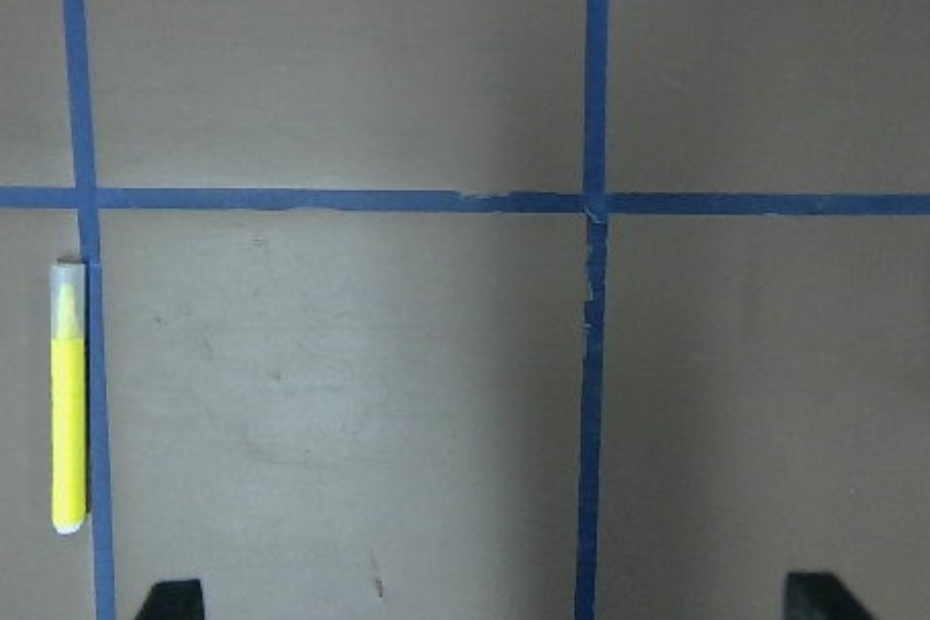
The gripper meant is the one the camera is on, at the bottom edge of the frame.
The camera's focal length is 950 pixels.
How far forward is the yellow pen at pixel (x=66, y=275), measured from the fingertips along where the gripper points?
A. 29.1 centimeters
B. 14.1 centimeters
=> A.
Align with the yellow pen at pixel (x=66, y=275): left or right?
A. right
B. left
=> B.
